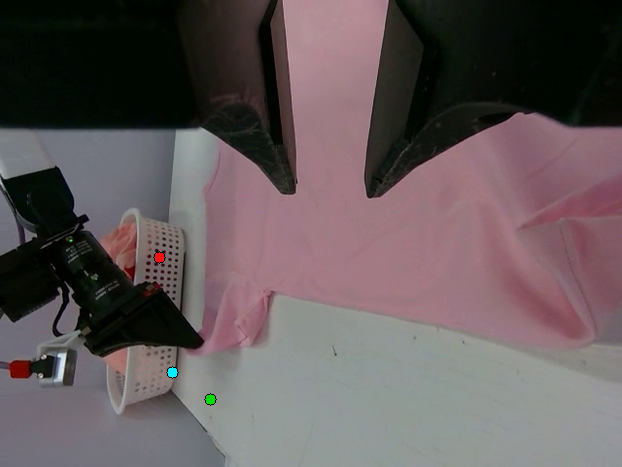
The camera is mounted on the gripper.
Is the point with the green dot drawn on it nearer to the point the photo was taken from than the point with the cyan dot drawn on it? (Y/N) Y.
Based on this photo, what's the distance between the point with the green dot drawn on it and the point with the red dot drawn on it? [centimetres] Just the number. 25.1
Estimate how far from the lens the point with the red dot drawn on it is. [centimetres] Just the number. 64.7
